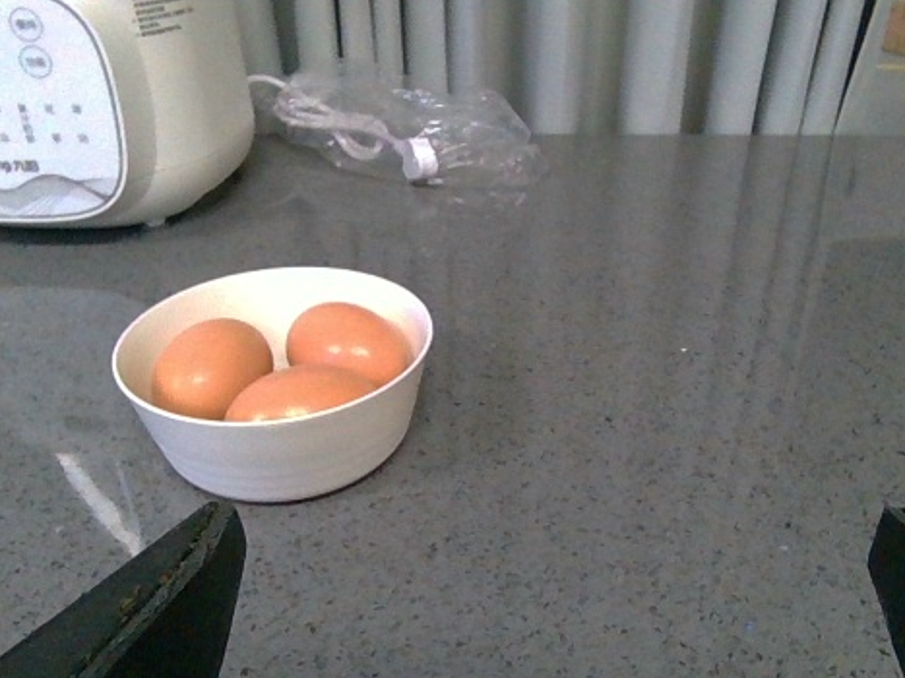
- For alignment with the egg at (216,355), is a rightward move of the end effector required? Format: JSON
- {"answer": false}
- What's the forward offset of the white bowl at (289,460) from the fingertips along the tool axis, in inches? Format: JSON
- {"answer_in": 5.0}
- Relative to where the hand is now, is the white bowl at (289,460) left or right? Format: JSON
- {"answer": "left"}
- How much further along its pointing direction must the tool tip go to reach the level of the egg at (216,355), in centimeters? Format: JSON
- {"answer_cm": 17.3}
